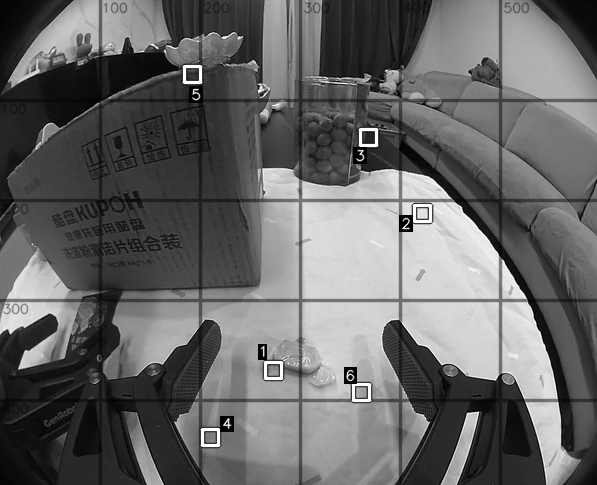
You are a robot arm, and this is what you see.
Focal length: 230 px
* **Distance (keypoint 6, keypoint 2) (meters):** 0.217
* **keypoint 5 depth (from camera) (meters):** 0.067
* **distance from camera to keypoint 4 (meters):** 0.095
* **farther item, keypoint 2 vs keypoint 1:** keypoint 2
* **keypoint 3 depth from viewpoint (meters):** 0.509
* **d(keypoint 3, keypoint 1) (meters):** 0.564
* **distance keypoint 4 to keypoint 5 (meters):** 0.186
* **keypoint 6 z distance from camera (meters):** 0.118
